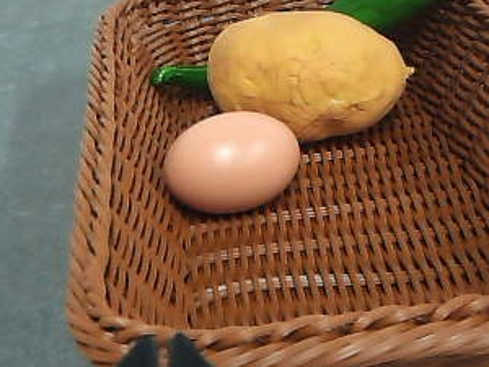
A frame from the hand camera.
Q1. After swapping the pale egg at (x=232, y=160) with the orange round fruit at (x=307, y=72), is the pale egg at (x=232, y=160) on the right or left side of the orange round fruit at (x=307, y=72), as seen by the camera?
A1. right

Q2. To stack the pale egg at (x=232, y=160) on top of the orange round fruit at (x=307, y=72), which way across the picture must the pale egg at (x=232, y=160) be moved, right or left?
A2. right

